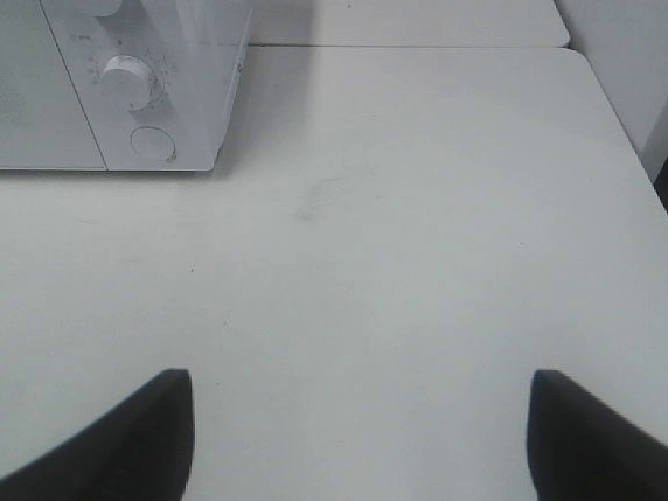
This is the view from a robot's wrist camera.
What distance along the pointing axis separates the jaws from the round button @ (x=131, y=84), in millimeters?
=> about 350 mm
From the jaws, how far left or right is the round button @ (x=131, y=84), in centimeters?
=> left by 16.3 cm
